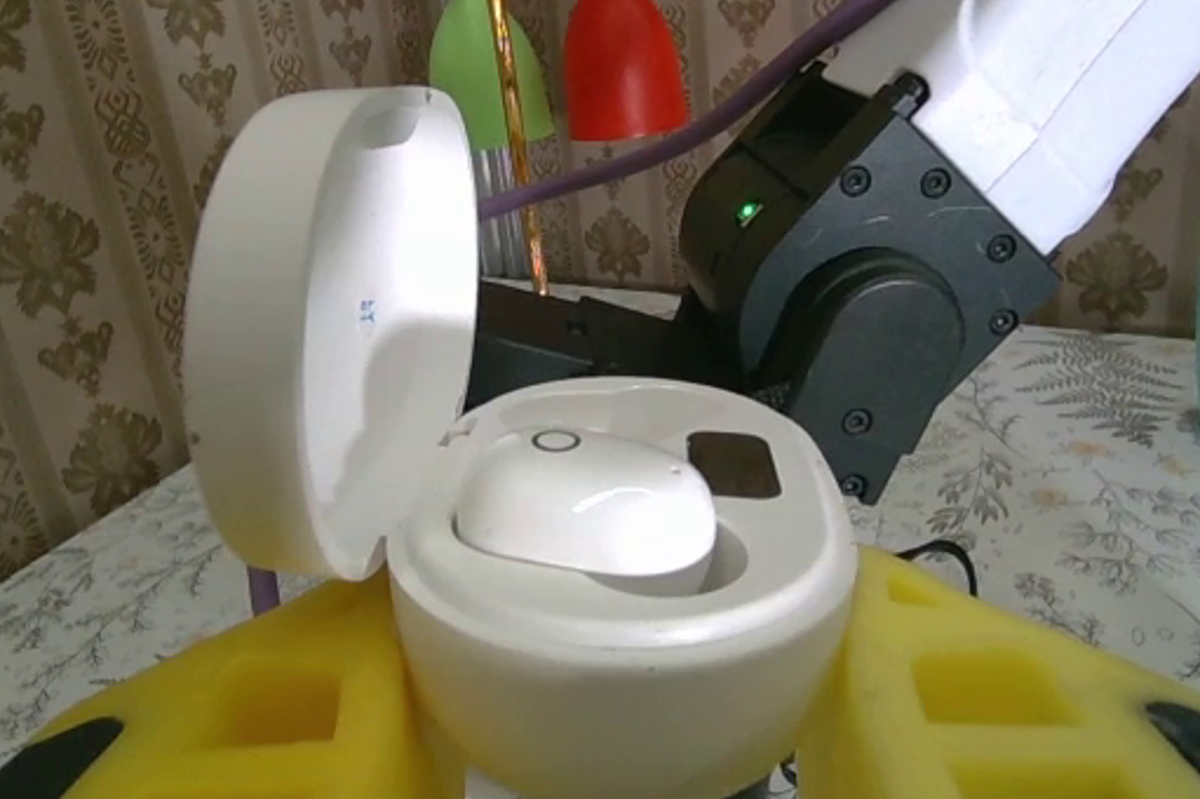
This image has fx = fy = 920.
1. If a person has spotted the lid, is looking leftward in the picture the right advice for finding the white earbud at (555,497)?
no
2. With 12 o'clock as straight ahead, which is closer to the direction of the lid for a viewer in front of the camera looking back at it: 9 o'clock or 3 o'clock?
3 o'clock
